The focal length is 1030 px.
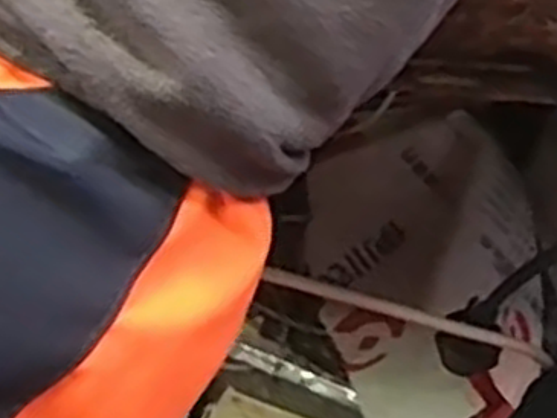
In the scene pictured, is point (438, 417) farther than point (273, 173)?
Yes

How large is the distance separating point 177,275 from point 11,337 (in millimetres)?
37

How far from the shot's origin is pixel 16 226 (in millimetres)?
191

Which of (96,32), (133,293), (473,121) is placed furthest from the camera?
(473,121)

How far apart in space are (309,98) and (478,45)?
0.114 m

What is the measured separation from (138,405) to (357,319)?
0.799 meters

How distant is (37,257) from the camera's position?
194 mm

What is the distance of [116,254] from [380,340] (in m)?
0.824

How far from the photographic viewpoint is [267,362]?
1.067m

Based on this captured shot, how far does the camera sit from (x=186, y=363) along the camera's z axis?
22.9 centimetres

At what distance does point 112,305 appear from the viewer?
0.676ft

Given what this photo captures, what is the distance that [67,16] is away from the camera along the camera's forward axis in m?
0.186

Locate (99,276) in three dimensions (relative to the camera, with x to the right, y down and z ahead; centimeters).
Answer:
(-3.4, 1.3, 20.3)

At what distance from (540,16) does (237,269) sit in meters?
0.125

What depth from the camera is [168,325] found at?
21.9cm

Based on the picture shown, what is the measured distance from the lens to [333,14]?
0.646 feet

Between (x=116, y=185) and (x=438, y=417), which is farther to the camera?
(x=438, y=417)

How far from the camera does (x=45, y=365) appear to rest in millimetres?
203

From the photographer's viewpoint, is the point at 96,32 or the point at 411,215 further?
the point at 411,215

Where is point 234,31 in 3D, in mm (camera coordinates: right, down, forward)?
(-8, -33, 196)

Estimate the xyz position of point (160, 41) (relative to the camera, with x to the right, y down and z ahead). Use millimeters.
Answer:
(-20, -29, 188)

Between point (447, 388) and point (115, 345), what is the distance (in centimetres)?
81.5

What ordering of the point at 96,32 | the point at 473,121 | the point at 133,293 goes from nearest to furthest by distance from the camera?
the point at 96,32, the point at 133,293, the point at 473,121
